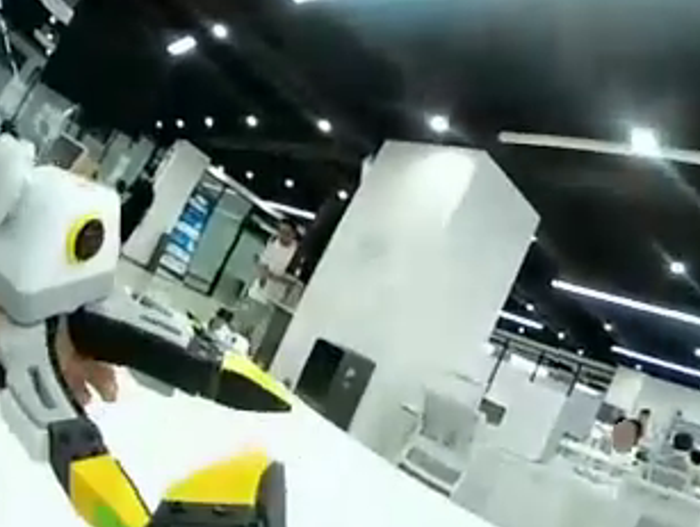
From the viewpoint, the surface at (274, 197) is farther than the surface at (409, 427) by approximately 319 centimetres.
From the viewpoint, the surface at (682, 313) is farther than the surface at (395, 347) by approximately 97 centimetres.
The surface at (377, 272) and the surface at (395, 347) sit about 60 centimetres from each other.
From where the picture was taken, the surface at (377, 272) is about 346 centimetres away.
